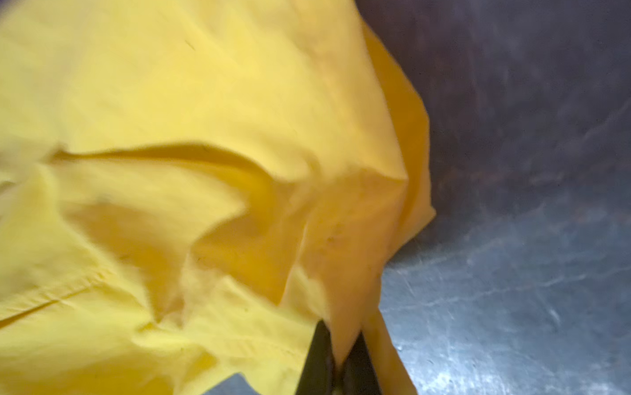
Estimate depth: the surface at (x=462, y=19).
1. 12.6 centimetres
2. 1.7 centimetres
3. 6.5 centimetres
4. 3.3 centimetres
1.
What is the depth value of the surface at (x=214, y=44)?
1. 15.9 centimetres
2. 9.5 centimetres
1.
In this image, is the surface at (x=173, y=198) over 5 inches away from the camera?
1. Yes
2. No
1.
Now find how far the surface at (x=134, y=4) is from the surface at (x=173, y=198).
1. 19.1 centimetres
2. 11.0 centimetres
2.
